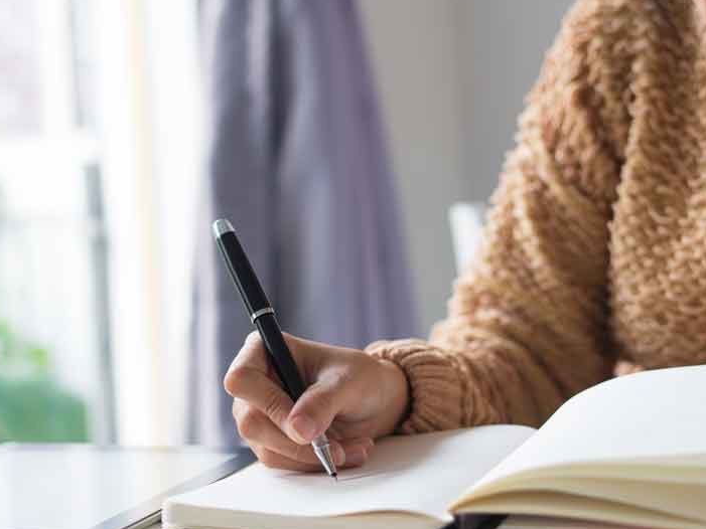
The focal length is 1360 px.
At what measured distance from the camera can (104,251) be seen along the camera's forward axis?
2.48 m

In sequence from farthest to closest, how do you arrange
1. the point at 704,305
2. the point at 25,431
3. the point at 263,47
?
the point at 25,431
the point at 263,47
the point at 704,305

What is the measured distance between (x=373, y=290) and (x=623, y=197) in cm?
104

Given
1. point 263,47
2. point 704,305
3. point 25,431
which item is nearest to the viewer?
point 704,305

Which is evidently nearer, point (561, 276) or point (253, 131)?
point (561, 276)

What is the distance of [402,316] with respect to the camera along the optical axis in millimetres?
2286

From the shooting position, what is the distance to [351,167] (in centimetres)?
221

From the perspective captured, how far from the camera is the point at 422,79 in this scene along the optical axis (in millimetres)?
2570

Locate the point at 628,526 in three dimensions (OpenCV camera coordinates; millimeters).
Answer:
(135, 128, 665)

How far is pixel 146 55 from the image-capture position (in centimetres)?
228

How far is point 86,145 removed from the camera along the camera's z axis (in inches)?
97.1

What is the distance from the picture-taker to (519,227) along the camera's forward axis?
125 centimetres

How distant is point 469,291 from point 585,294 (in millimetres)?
106

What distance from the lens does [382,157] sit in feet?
7.54

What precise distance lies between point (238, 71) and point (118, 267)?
1.43 feet

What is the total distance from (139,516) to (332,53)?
1.50m

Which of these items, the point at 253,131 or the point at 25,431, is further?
the point at 25,431

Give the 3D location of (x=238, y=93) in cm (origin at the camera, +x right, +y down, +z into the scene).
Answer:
(-18, -27, 212)

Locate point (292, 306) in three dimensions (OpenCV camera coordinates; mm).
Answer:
(-96, 66, 2159)

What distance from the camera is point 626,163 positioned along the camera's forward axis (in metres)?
1.21

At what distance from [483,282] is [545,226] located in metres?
0.08

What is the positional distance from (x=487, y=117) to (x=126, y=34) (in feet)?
2.34

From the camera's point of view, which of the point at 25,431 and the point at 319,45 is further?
the point at 25,431
